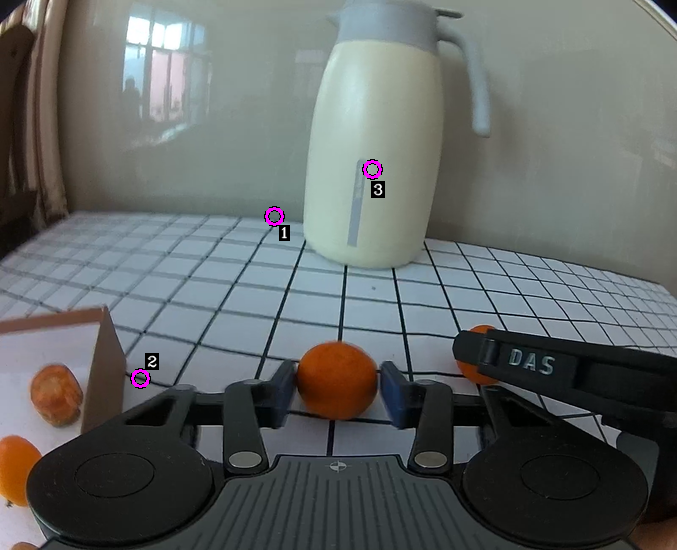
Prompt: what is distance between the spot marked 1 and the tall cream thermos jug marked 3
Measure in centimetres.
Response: About 20.9 cm

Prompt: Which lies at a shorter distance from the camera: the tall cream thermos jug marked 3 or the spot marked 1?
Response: The tall cream thermos jug marked 3

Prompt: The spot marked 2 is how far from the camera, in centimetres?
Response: About 16.2 cm

